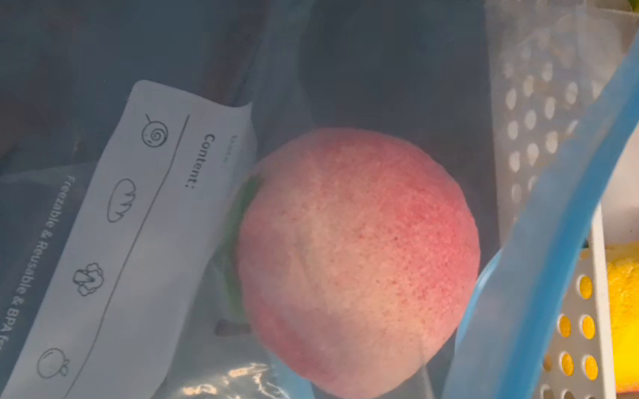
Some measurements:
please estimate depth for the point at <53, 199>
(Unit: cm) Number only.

20.1

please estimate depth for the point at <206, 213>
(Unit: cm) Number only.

20.8

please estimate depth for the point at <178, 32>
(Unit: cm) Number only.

21.8

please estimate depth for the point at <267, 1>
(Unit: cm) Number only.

22.7

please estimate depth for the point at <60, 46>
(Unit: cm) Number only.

20.9

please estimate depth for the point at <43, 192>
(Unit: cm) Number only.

20.1

